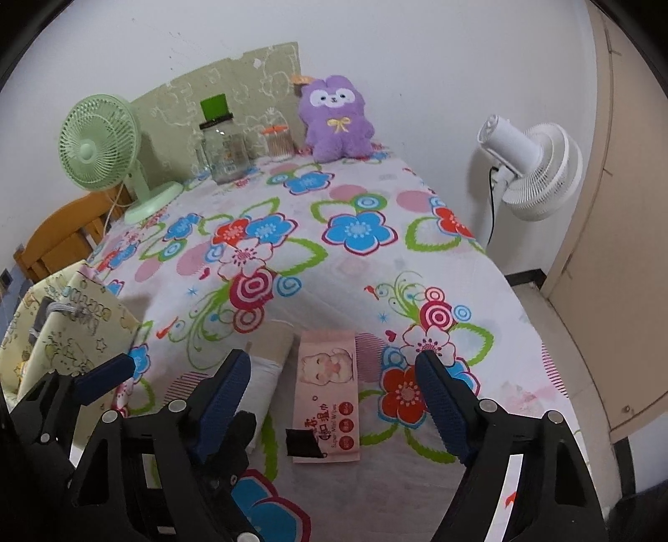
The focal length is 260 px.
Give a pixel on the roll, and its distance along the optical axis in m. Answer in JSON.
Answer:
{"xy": [267, 367], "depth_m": 0.157}

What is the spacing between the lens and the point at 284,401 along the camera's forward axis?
157 mm

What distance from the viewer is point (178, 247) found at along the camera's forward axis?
1.044ft

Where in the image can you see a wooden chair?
[62,233]

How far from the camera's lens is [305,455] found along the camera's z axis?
0.126 metres

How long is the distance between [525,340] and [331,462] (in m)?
0.167

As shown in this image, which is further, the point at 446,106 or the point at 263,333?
the point at 446,106

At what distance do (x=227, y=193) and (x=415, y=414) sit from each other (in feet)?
1.472

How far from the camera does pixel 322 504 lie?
0.107 m

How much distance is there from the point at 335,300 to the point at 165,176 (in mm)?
649

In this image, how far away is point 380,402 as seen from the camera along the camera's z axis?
0.149m

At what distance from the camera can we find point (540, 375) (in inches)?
5.30

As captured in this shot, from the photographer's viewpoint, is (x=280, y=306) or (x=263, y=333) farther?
(x=280, y=306)

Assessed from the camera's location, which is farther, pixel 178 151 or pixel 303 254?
pixel 178 151

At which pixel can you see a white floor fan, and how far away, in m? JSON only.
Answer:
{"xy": [530, 166], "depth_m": 0.421}

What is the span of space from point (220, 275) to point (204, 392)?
7.74 inches

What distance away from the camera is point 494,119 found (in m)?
0.409

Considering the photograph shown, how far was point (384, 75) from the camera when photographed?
17.52 inches

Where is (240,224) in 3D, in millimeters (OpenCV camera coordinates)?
(-125, -85, 331)

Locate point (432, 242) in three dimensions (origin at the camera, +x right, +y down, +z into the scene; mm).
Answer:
(104, -45, 250)
